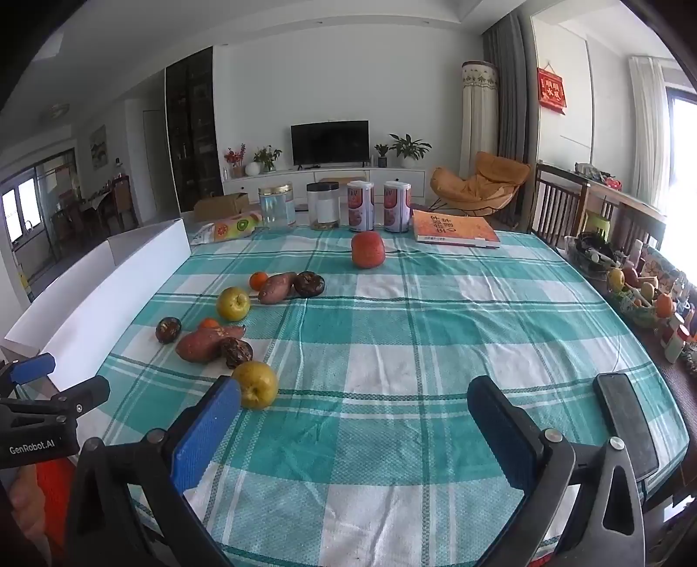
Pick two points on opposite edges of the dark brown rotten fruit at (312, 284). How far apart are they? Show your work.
True size ≈ 4.8 cm
Opposite edges: (293, 284), (324, 284)
Size in pixels = 324 - 293 = 31 px
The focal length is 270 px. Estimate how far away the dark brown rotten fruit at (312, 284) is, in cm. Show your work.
Depth = focal length * true size / size in pixels = 270 * 4.8 / 31 = 41.8 cm
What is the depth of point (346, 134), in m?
2.547
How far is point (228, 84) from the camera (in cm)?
218.2
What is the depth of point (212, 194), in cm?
293.0
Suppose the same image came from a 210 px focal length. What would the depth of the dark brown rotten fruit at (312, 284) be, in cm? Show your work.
Depth = focal length * true size / size in pixels = 210 * 4.8 / 31 = 32.5 cm
